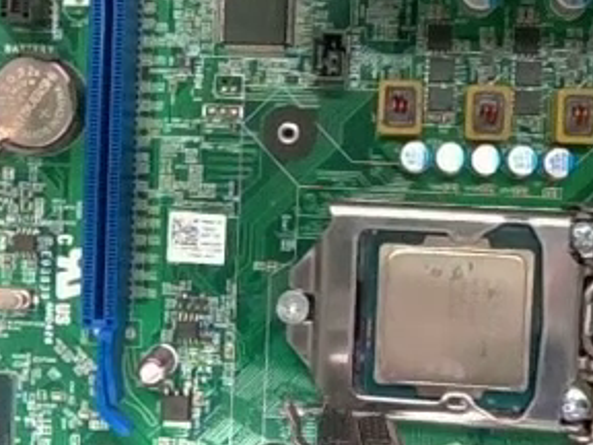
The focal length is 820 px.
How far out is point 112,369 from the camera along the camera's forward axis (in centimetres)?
17.6

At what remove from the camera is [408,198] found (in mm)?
178

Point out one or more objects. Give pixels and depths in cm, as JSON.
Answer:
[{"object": "cpu", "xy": [458, 316], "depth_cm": 17.4}, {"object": "green motherboard", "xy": [285, 120], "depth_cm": 18.0}]

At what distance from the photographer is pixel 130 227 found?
18.5cm

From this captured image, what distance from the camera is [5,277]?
0.191m

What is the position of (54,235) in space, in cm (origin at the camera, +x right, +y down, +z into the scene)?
(-5.5, 0.3, 18.9)

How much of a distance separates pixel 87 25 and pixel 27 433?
0.095m

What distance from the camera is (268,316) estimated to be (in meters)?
0.184

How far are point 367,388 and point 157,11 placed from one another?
3.76 inches

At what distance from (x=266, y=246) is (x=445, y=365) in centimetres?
4.7

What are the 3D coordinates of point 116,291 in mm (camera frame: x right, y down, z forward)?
(-39, 15, 178)

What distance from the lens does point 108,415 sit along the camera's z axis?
17.3cm

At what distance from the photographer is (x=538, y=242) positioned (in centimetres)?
17.2

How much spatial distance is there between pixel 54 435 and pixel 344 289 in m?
0.076

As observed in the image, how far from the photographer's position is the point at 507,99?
0.168 m
